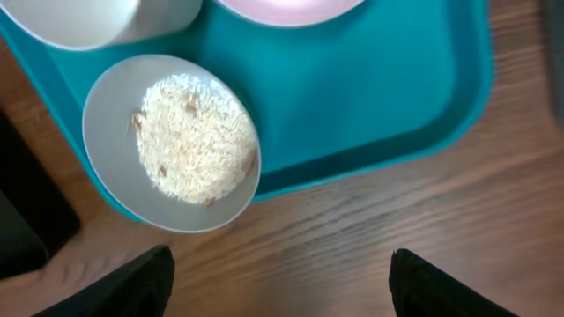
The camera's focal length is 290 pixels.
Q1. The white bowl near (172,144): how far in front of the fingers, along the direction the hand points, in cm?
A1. Around 12.5 cm forward.

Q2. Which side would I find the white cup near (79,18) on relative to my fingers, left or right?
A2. left

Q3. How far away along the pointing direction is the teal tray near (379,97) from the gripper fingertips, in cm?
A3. About 12.2 cm along the axis.

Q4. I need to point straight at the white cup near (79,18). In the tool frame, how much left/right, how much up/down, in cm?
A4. Aligning the claw with the white cup near (79,18) in the gripper's frame takes 8.9 cm to the left and 7.3 cm up.

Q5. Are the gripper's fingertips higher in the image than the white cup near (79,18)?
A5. No.

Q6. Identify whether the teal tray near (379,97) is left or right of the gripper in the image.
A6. Right for the teal tray near (379,97).

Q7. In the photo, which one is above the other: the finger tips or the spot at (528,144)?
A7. The spot at (528,144) appears above the finger tips in the photo.

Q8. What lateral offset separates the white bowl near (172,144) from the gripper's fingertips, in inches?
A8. For the white bowl near (172,144): 3.2 in to the left.

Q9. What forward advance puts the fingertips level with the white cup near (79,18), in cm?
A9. Estimated 6.9 cm.

